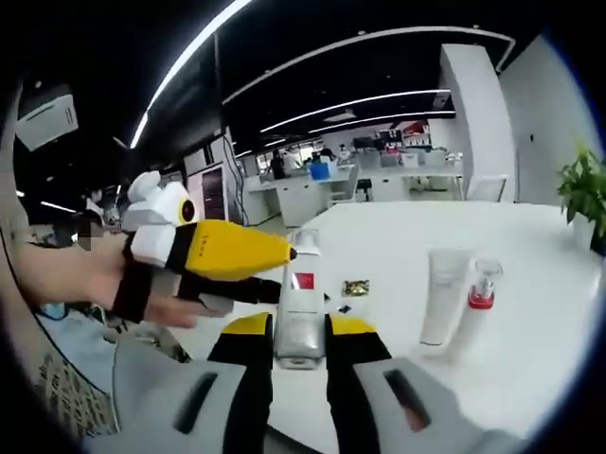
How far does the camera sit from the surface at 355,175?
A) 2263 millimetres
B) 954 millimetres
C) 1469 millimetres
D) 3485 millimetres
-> A) 2263 millimetres
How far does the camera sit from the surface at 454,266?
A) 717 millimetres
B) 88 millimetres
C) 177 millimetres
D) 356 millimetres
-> C) 177 millimetres
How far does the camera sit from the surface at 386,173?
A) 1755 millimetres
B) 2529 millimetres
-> B) 2529 millimetres
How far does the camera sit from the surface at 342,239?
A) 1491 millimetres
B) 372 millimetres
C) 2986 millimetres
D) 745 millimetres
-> D) 745 millimetres
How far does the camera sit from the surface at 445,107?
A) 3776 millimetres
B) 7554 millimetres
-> A) 3776 millimetres
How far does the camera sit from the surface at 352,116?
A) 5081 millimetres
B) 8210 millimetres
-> A) 5081 millimetres
